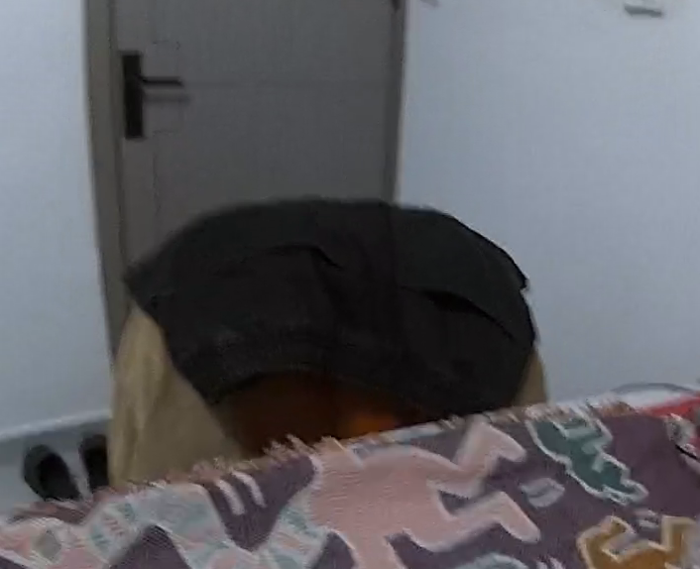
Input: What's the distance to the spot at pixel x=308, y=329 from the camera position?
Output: about 0.64 meters
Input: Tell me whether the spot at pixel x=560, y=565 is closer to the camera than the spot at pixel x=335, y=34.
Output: yes
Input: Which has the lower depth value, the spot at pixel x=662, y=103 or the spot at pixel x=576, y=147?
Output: the spot at pixel x=662, y=103
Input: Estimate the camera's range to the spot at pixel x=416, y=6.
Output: about 1.65 meters
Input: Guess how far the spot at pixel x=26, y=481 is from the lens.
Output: about 1.48 meters
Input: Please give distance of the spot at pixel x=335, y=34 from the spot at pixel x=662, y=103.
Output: about 0.93 meters
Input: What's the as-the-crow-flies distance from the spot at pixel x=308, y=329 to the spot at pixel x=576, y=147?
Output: about 0.87 meters
